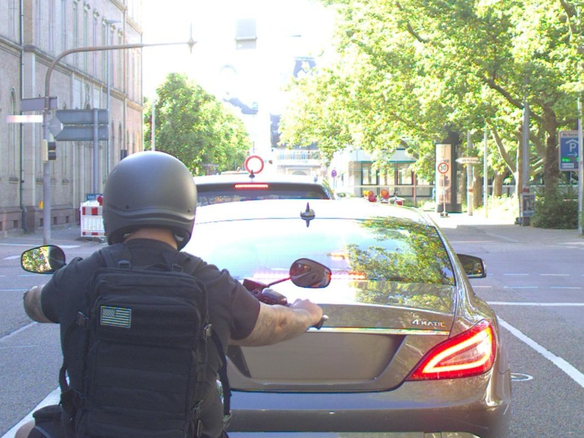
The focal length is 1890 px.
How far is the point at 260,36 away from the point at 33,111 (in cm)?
1116

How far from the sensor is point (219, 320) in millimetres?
5056

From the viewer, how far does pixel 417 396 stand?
792cm

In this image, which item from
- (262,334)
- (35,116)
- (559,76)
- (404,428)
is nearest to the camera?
(262,334)

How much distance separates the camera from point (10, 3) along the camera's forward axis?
55.3 m

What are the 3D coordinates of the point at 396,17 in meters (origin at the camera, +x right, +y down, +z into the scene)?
(4.15, -7.97, 75.23)

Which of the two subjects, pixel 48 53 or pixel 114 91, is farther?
pixel 114 91

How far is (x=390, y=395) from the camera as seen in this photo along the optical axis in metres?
7.88

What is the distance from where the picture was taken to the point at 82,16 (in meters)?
69.9

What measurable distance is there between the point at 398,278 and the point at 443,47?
6469cm

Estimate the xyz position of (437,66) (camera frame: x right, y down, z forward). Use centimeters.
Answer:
(577, -604, 7513)

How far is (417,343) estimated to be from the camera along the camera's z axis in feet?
25.8

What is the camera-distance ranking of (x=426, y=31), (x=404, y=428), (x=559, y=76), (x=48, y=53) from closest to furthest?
1. (x=404, y=428)
2. (x=48, y=53)
3. (x=559, y=76)
4. (x=426, y=31)

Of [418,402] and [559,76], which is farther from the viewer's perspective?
[559,76]

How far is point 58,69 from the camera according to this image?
62.9 m

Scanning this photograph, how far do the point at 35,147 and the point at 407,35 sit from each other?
21.7m

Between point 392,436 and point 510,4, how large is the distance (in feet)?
176

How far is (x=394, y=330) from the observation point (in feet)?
26.3

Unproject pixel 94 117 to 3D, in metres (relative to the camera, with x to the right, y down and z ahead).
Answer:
(-6.74, -3.43, 64.81)

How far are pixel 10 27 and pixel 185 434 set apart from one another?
5158cm

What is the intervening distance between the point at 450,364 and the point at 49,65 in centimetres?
5385

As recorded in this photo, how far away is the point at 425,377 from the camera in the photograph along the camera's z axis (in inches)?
313

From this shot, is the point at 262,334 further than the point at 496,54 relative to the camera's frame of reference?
No
